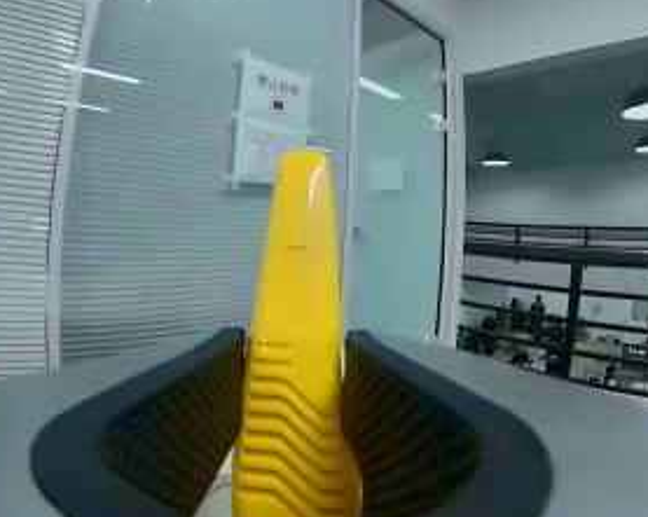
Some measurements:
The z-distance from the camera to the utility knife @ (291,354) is 11 cm.
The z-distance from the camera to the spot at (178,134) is 99 cm.
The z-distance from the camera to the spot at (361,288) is 169 cm.
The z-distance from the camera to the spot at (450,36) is 193 cm.
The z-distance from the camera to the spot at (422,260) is 204 cm.
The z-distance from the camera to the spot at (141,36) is 84 cm.
